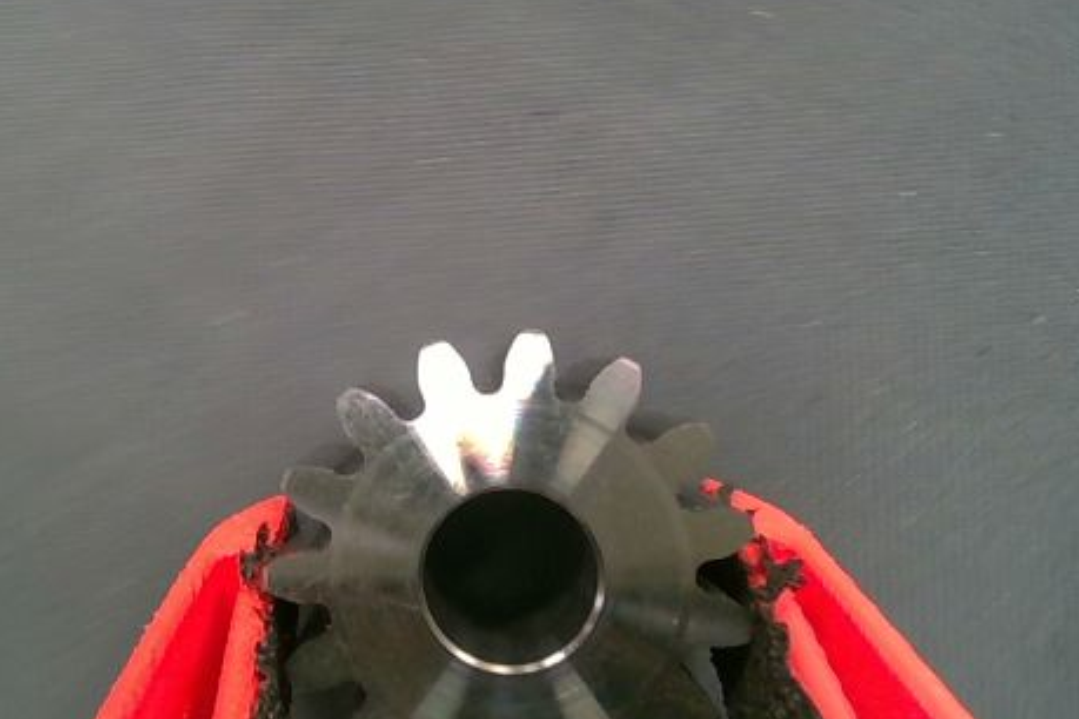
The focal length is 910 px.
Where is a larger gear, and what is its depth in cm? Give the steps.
Location: (494, 647)
Opposite edges: (291, 679), (695, 498)
Apparent size = √((695 - 291)² + (679 - 498)²) = 443 px
Real size ≈ 3.8 cm
Depth = focal length × real size / apparent size = 910 × 3.8 / 443 = 7.8 cm
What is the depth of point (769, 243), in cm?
10.6
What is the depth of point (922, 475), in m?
0.10
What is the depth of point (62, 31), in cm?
10.4
